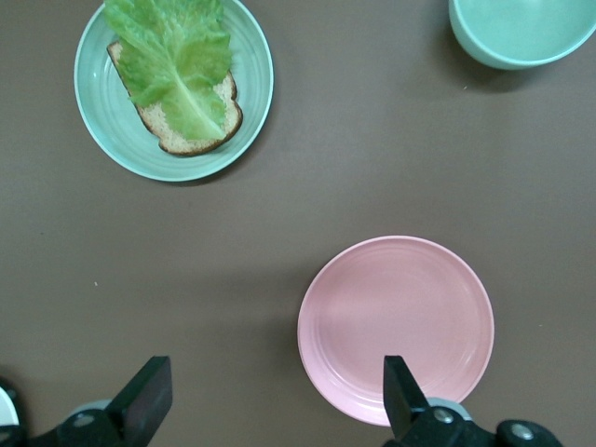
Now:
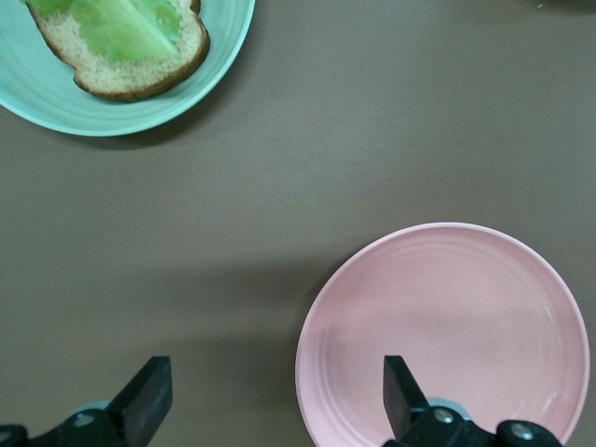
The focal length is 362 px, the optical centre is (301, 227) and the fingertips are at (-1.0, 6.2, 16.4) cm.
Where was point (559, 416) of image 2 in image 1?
[476, 366]
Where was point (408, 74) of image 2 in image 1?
[375, 134]
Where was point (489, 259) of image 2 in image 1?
[429, 260]
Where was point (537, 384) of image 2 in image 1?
[463, 345]
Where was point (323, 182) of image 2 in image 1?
[317, 207]
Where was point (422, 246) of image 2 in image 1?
[382, 250]
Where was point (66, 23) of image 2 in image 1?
[154, 110]
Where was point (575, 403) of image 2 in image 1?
[485, 356]
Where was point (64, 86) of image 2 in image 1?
[151, 147]
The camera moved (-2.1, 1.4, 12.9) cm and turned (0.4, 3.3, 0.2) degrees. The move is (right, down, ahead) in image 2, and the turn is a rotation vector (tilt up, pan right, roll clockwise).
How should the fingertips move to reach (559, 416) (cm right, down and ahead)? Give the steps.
Match in image 1: (476, 366)
Lens distortion: small
Corrected for the turn = (476, 366) rotated by (-0.4, -3.3, -0.2) degrees = (452, 365)
Parallax in x = 452 − 559 = -107 px
Pixels from centre = 452 − 301 = 151 px
Depth = (focal length × move right − pixels from centre × move ahead) / parallax = (362 × (-2.1) − 151 × 12.9) / (-107) = (-760.2 − 1947.9) / (-107) = -2708.1 / (-107) = 25.3 cm
Right of the camera ≈ 18.2 cm
Down from the camera ≈ 13.4 cm
From the fingertips = (right, down, depth) − fingertips = (18.2, 13.4, 25.3) − (-1.0, 6.2, 16.4) = (19.2, 7.2, 8.9) cm
Between the fingers? no
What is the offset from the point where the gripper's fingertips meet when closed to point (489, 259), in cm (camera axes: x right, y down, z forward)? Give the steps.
Match in image 1: (429, 260)
Lens distortion: small
Corrected for the turn = (429, 260) rotated by (-0.4, -3.3, -0.2) degrees = (406, 262)
Parallax in x = 406 − 489 = -83 px
Pixels from centre = 406 − 301 = 105 px
Depth = (focal length × move right − pixels from centre × move ahead) / parallax = (362 × (-2.1) − 105 × 12.9) / (-83) = (-760.2 − 1354.5) / (-83) = -2114.7 / (-83) = 25.5 cm
Right of the camera = (x − centre x) × depth / focal length = (489 − 301) × 25.5 / 362 = 13.2 cm
Down from the camera = (y − centre y) × depth / focal length = (259 − 227) × 25.5 / 362 = 2.3 cm
From the fingertips = (right, down, depth) − fingertips = (13.2, 2.3, 25.5) − (-1.0, 6.2, 16.4) = (14.2, -3.9, 9.1) cm
Between the fingers? no
